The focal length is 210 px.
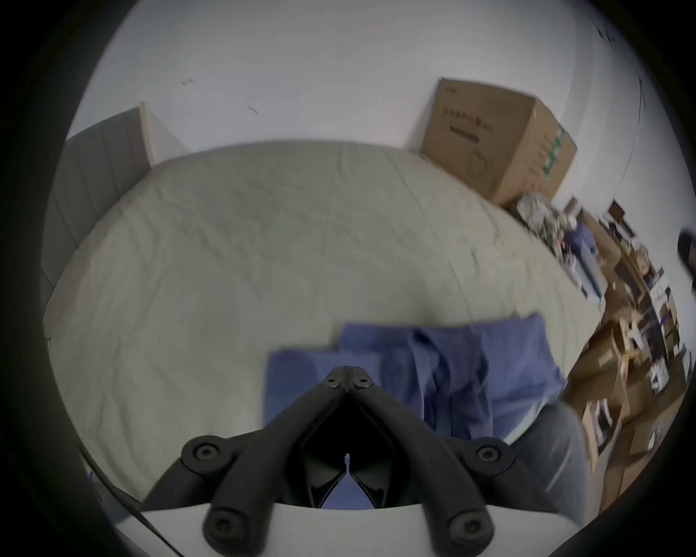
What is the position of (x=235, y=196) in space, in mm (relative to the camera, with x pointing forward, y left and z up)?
(391, 251, 186)

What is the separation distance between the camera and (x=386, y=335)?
8.46 inches

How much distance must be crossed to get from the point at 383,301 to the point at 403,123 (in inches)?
43.79

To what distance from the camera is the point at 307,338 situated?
0.215m

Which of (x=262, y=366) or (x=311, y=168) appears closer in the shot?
(x=262, y=366)

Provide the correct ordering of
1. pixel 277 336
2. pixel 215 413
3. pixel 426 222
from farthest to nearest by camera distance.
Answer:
pixel 426 222
pixel 277 336
pixel 215 413

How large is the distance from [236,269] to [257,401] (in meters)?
0.177

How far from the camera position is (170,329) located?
184mm

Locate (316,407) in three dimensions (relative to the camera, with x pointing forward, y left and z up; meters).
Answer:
(0.070, 0.012, -0.050)

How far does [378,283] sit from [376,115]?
1022mm

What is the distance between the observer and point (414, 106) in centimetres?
81.6

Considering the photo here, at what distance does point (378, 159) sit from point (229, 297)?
28.48 inches

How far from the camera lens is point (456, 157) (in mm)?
779

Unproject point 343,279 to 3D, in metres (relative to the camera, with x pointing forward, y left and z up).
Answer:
(0.279, 0.007, 0.000)

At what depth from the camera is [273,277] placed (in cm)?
26.2

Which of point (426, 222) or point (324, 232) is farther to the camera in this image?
point (426, 222)

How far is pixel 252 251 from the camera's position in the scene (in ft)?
0.944

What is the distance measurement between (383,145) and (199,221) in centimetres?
96.6

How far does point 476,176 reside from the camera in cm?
69.4

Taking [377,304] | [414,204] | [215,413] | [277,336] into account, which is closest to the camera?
[215,413]

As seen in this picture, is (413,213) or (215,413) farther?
(413,213)

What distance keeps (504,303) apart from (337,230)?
326 mm

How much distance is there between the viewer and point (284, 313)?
0.757 ft
